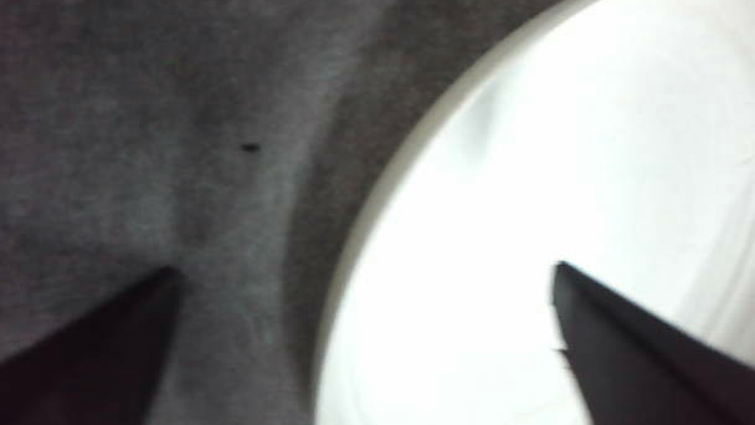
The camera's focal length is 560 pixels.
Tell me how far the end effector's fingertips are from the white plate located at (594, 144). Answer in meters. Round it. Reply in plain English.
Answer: The white plate located at (594, 144) lies roughly 0.08 m from the fingertips.
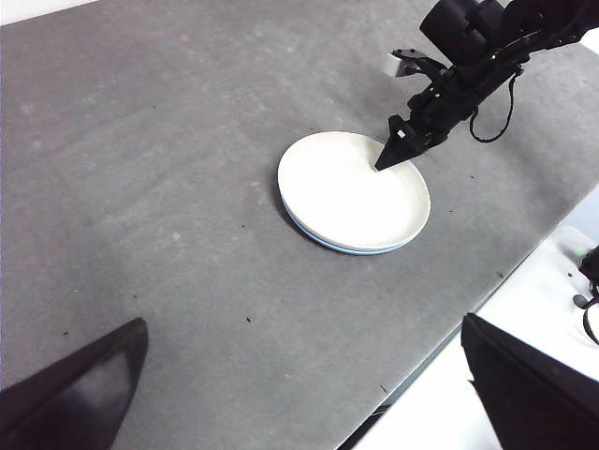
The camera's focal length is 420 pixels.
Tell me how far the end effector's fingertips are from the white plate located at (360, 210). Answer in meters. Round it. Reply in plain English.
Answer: The white plate located at (360, 210) lies roughly 0.44 m from the fingertips.
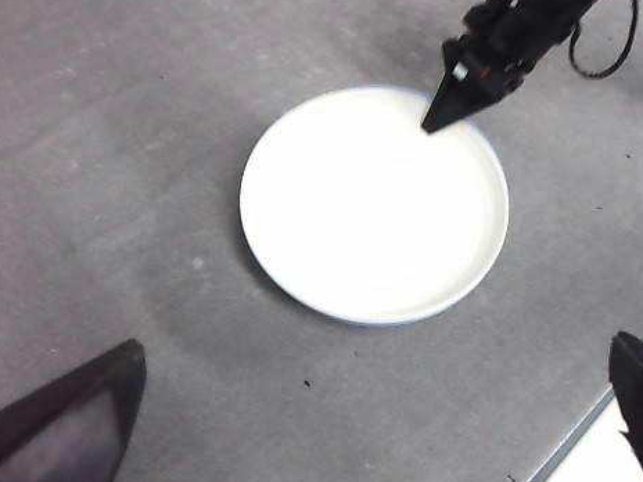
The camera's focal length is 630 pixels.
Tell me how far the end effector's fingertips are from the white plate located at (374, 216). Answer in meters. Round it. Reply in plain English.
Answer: The white plate located at (374, 216) lies roughly 0.41 m from the fingertips.
